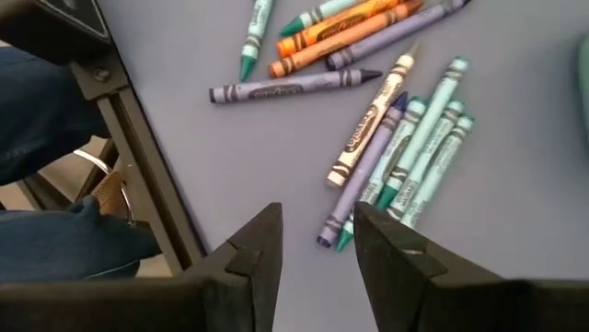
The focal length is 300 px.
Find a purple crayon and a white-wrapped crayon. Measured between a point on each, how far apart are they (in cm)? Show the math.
Purple crayon: at (293, 85), depth ~ 15.8 cm
White-wrapped crayon: at (370, 121), depth ~ 15.7 cm
Gap in the image plane ~ 4.5 cm
Depth gap = 15.8 - 15.7 = 0.1 cm
Straight-line distance = sqrt(gap in the image plane**2 + depth gap**2) = sqrt(4.5**2 + 0.1**2) = 4.5 cm
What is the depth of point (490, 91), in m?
0.163
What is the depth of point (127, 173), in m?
0.161
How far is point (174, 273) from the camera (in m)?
0.161
